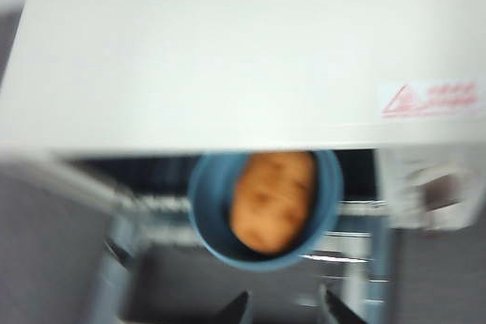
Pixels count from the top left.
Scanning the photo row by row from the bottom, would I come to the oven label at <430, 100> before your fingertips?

No.

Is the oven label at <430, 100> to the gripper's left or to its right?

For alignment with the oven label at <430, 100>, the direction of travel is right.

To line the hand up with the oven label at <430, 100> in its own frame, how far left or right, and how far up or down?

In the gripper's own frame, pointing the fingers straight at the oven label at <430, 100> calls for a shift of 0.078 meters to the right and 0.048 meters up.

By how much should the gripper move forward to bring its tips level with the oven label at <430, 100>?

Counting only the direction the gripper points, the oven label at <430, 100> is ahead of the jaw tips by 0.129 meters.

